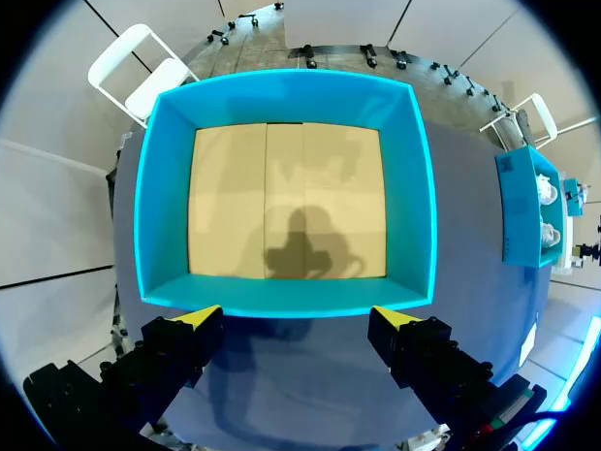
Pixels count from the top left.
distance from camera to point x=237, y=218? ~0.339 metres.
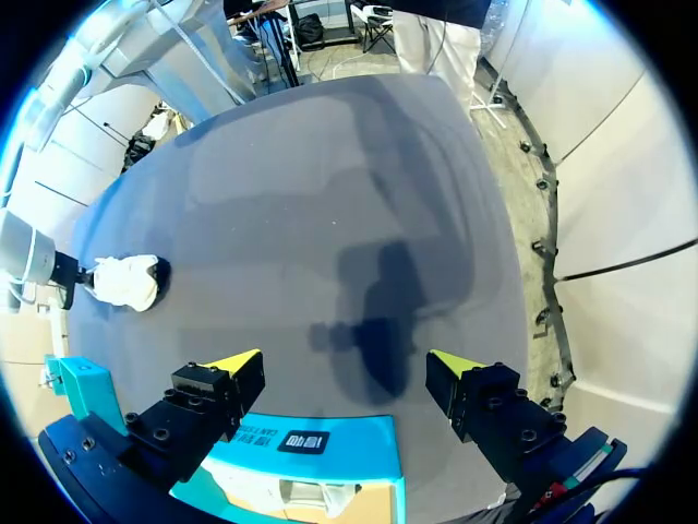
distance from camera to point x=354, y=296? ~0.313 metres.
